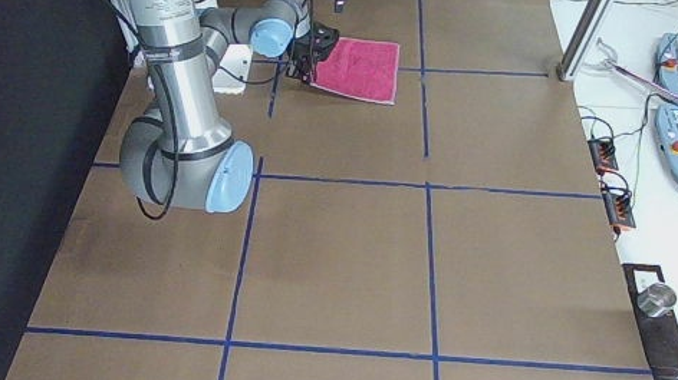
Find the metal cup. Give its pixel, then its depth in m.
(655, 300), 1.080 m
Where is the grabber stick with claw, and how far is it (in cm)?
(614, 65), 162.2 cm
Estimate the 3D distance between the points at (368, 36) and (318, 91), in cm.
27.3
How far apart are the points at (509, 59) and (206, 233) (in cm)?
96.8
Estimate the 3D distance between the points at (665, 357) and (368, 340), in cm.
58.6
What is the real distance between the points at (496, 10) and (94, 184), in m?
1.251
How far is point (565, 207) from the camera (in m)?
1.205
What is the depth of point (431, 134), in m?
1.334
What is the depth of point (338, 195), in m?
1.222
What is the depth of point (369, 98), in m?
1.397
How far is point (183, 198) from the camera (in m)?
0.843
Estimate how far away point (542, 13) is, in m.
1.617
